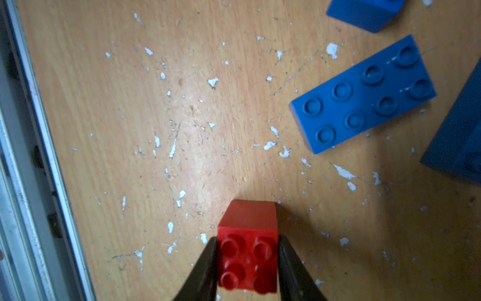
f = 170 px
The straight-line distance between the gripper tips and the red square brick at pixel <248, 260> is 1 centimeter.
